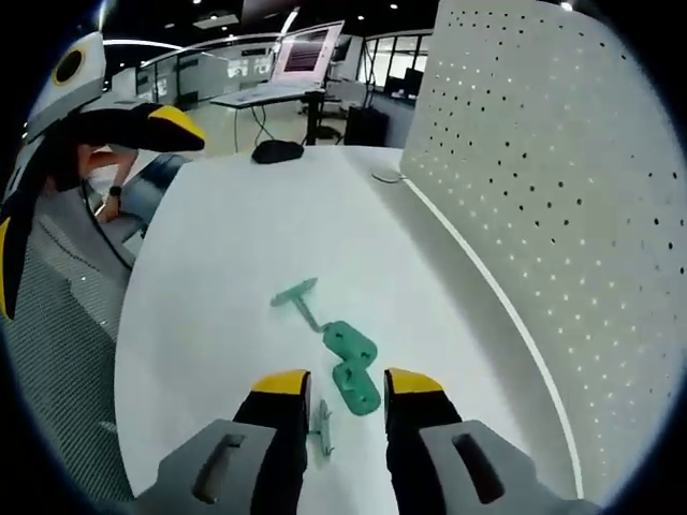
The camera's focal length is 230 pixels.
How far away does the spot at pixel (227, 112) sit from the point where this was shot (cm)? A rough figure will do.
Approx. 331 cm.

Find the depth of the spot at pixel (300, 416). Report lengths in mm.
Approx. 66 mm.

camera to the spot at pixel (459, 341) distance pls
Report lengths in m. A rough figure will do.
Approx. 0.19 m.

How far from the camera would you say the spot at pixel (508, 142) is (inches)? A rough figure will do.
Approx. 7 in.

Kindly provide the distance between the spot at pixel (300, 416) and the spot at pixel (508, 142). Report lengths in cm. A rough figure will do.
Approx. 29 cm.

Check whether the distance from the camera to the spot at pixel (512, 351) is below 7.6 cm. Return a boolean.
False

